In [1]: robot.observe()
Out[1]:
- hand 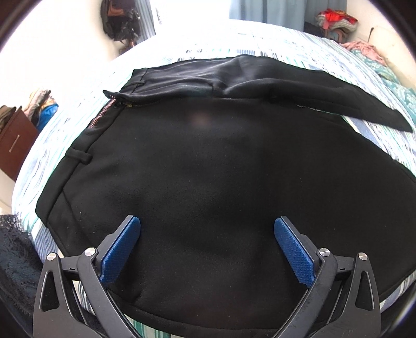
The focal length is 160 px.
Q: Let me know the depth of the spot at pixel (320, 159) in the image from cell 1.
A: 12 cm.
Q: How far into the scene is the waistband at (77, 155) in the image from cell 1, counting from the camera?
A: 14 cm.
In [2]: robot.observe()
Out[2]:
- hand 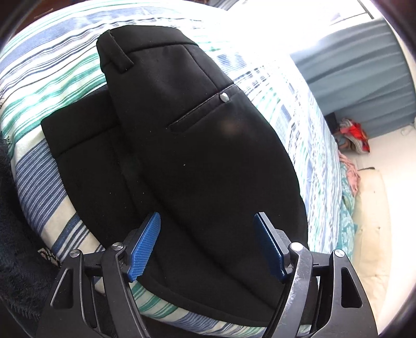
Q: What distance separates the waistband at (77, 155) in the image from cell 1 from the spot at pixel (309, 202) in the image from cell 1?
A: 23 cm.
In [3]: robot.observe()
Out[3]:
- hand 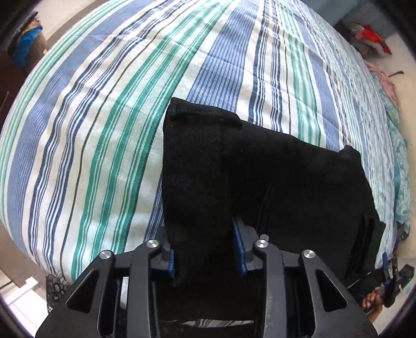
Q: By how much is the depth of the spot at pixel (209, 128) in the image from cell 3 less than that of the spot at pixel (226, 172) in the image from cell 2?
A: 4 cm.
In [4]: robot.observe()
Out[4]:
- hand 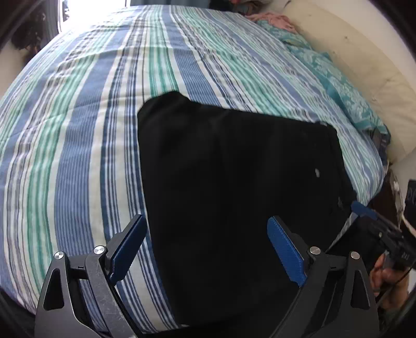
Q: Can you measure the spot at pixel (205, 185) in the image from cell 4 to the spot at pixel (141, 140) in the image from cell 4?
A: 9 cm.
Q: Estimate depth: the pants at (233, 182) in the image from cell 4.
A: 17 cm.
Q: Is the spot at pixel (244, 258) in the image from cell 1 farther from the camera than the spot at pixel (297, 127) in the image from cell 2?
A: No.
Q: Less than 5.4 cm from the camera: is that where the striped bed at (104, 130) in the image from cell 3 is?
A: No.
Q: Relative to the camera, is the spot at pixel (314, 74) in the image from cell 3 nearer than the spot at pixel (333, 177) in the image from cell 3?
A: No.
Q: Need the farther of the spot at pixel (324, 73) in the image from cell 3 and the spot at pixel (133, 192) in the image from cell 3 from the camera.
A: The spot at pixel (324, 73) in the image from cell 3.
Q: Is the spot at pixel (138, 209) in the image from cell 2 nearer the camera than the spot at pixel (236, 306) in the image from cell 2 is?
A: Yes.
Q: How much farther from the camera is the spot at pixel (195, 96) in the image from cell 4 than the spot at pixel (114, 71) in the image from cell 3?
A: 13 cm.
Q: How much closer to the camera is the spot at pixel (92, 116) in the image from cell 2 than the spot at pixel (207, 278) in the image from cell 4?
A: 3 cm.
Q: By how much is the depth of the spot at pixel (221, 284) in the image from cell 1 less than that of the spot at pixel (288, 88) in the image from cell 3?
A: 11 cm.
